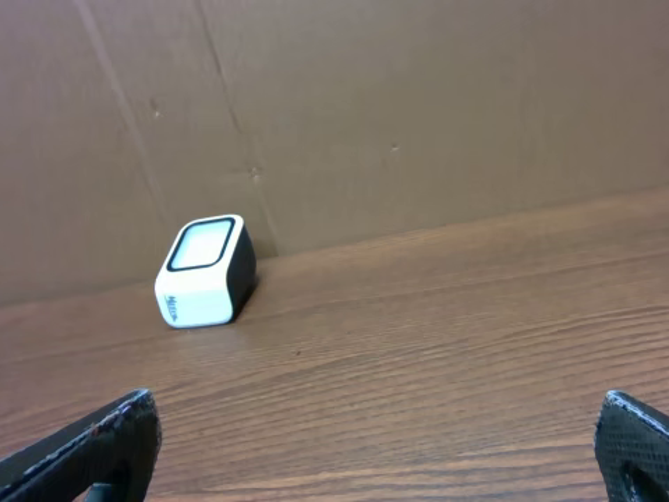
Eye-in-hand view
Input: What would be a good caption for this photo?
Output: A small white and black device sits alone on a wooden surface.
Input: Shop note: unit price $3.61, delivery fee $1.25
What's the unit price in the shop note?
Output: $3.61
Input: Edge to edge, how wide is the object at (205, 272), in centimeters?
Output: 11.5 cm.
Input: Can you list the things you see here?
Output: A white and black boxy object, a wood-grain surface, a brown cardboard-like backdrop and two dark gripper tips.
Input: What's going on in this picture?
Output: A gripper's two dark fingers frame a wood-grain surface where a small white and black object rests near a brown backing.
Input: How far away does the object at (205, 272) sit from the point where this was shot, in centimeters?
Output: 50.2 cm.
